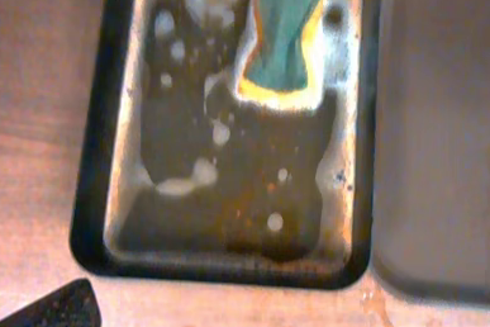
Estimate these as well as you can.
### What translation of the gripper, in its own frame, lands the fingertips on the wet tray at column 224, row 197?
left by 2.2 inches, then down by 3.3 inches, then forward by 7.0 inches

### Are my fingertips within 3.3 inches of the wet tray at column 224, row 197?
no

